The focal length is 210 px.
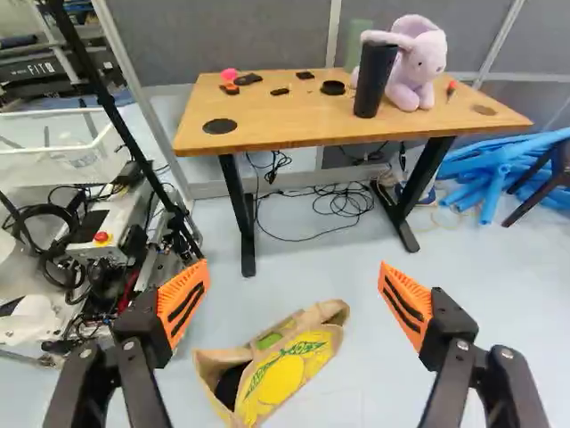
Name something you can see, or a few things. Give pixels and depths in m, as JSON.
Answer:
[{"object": "bag", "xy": [299, 371], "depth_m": 0.718}, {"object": "floor", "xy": [370, 343], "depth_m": 0.863}]

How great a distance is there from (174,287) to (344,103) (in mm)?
736

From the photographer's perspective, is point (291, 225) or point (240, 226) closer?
point (240, 226)

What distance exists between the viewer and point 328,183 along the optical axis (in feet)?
4.87

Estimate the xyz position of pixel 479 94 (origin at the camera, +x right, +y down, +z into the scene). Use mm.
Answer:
(684, -468, 766)

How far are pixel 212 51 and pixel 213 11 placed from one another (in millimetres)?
128

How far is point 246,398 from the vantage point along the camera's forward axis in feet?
1.83

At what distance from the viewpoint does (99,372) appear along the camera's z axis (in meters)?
0.10

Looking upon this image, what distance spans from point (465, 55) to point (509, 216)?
0.92 metres

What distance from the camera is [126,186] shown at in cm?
61.6

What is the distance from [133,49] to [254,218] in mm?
902

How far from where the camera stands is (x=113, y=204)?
0.57 m

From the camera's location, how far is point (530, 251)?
44.73 inches

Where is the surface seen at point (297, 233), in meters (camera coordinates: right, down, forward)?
(0.021, 0.064, 1.224)

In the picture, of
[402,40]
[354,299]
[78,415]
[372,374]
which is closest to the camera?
[78,415]

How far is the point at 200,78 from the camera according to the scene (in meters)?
0.83

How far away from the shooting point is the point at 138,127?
6.883ft

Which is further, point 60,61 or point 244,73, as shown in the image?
point 60,61
